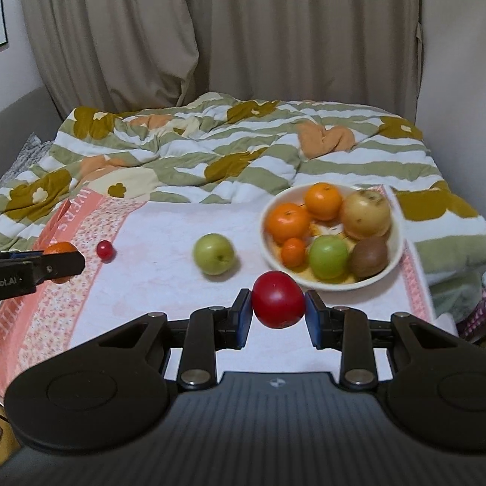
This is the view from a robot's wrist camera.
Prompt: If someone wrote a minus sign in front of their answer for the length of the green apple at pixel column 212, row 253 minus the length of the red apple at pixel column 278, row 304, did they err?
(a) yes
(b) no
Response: a

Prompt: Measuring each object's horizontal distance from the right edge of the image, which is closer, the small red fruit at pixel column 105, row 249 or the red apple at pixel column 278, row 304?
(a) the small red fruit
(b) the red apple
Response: b

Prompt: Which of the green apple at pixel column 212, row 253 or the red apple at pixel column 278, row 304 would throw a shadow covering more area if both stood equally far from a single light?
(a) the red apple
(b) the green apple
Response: b

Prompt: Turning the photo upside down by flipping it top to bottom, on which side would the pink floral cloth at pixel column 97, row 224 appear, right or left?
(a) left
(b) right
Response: a

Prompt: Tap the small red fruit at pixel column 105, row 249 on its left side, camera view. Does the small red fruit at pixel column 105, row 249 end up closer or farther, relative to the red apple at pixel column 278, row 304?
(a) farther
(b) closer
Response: b

